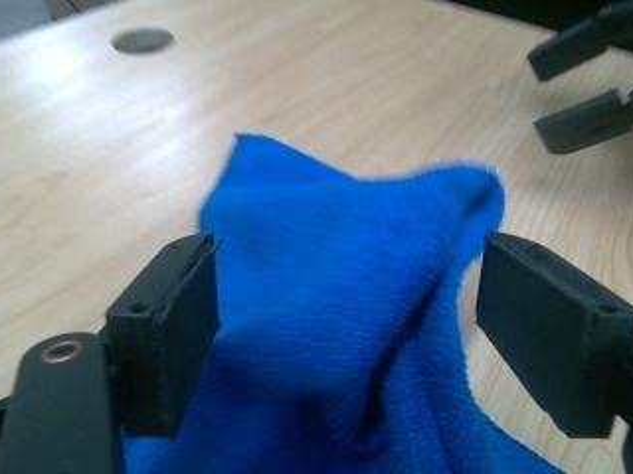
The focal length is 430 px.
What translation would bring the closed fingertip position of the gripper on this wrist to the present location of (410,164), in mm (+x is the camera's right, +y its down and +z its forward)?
(49, -50, 143)

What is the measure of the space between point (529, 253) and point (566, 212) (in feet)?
0.581

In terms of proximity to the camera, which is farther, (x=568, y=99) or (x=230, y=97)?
(x=568, y=99)

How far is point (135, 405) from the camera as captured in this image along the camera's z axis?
0.230ft

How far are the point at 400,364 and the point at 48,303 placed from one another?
0.151 m

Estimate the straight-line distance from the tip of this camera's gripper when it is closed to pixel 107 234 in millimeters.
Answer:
145

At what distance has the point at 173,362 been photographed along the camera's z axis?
7.2 cm

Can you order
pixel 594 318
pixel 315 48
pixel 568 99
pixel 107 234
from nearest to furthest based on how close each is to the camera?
1. pixel 594 318
2. pixel 107 234
3. pixel 568 99
4. pixel 315 48

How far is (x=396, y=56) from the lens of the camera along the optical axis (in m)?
0.349

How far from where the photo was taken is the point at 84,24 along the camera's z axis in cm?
36.4

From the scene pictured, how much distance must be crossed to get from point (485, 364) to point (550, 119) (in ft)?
0.452

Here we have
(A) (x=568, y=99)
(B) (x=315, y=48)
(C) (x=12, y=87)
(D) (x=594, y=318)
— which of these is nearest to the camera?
(D) (x=594, y=318)

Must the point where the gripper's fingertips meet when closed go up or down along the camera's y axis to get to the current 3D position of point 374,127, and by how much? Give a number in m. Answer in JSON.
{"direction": "up", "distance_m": 0.079}

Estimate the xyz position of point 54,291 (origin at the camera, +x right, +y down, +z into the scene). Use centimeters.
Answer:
(-11.6, 2.4, 18.5)

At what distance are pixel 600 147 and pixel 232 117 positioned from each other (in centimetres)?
23.8

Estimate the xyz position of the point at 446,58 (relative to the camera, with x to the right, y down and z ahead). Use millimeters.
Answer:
(105, -146, 351)

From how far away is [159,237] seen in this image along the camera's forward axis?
0.684ft

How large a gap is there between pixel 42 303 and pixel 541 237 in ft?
0.783

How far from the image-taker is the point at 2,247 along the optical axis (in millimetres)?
199

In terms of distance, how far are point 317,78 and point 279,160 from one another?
11.6 centimetres

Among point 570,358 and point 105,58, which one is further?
point 105,58

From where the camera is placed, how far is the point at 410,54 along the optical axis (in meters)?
0.353

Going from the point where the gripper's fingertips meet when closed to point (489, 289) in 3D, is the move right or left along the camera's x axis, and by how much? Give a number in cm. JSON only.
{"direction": "right", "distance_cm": 3.2}

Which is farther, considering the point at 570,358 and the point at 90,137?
the point at 90,137

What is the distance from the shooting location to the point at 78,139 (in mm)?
257

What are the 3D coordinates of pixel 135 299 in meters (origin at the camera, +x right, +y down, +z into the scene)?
(-0.031, 0.010, 0.071)

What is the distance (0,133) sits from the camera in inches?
10.14
